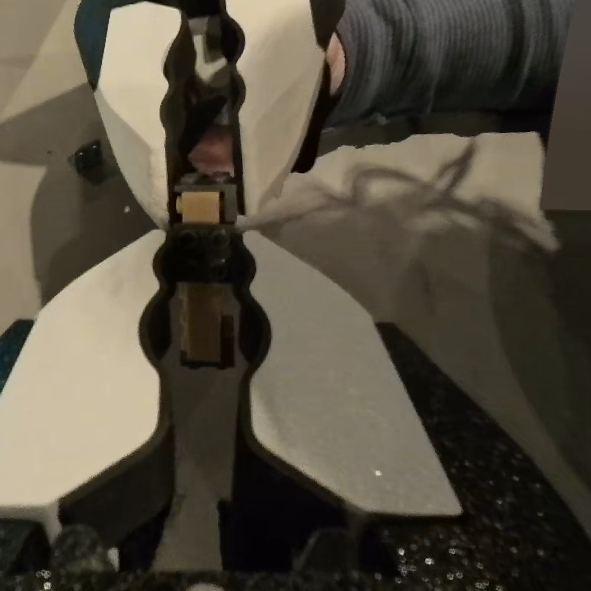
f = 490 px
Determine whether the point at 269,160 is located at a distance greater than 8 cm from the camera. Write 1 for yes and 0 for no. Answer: 1
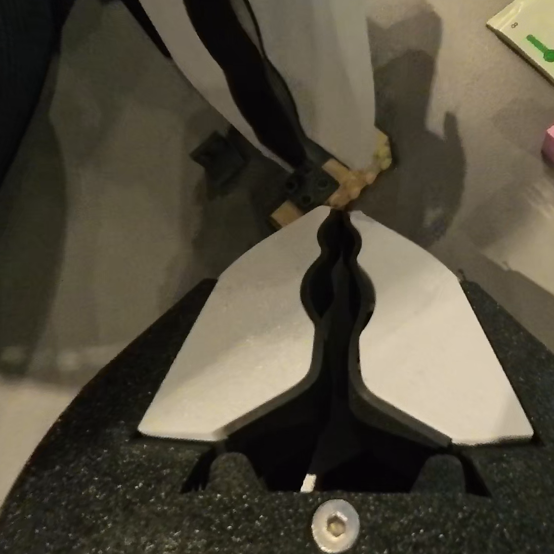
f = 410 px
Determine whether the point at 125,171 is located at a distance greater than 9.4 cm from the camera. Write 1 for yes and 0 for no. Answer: 1
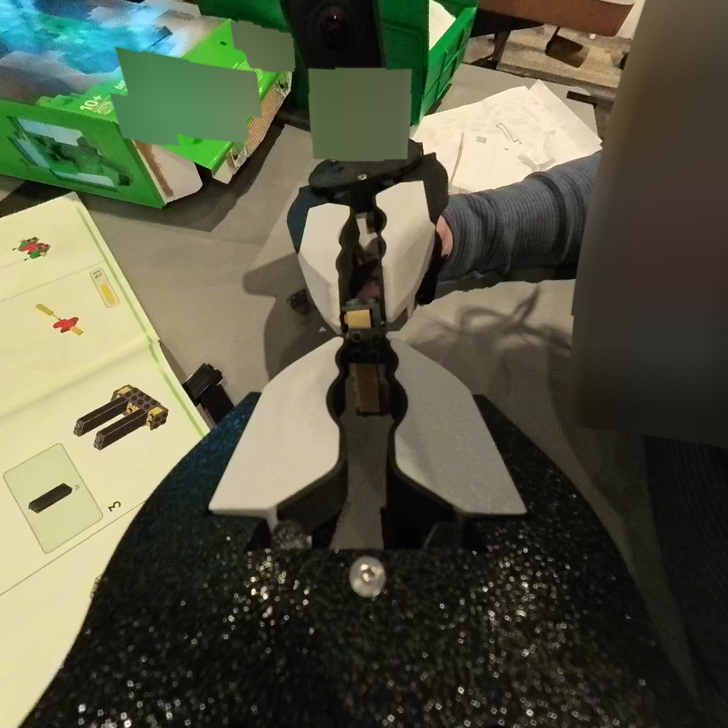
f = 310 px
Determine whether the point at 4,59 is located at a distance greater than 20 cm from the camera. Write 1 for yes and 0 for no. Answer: 1
